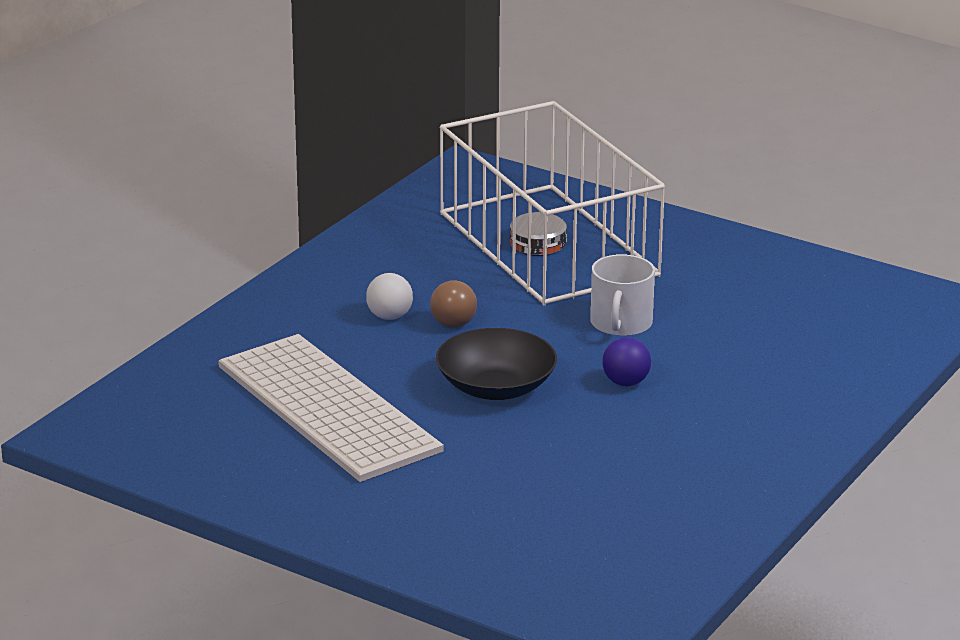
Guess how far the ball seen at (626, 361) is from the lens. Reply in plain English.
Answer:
From the lens, the ball seen at (626, 361) is about 3.43 meters away.
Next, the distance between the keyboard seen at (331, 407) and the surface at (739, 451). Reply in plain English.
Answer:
A straight line from the keyboard seen at (331, 407) to the surface at (739, 451) would be 0.54 meters long.
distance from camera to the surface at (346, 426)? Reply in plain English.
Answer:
Looking through the camera, the surface at (346, 426) is about 3.35 meters away.
